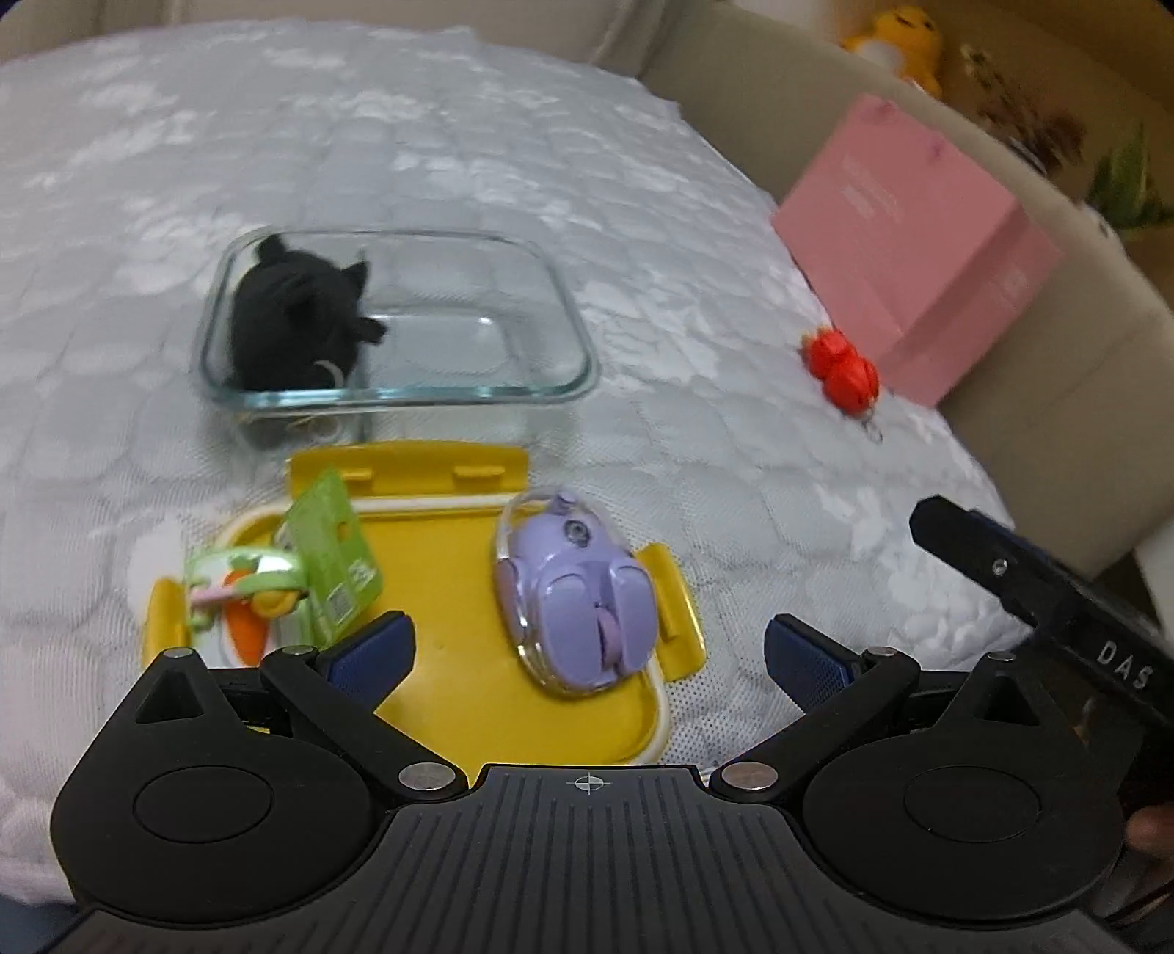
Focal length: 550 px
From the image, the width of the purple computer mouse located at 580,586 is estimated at 6.0cm.
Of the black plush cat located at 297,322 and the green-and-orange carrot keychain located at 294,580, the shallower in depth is the green-and-orange carrot keychain.
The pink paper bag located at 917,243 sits 44.7cm from the camera.
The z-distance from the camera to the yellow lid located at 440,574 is 22.8cm.
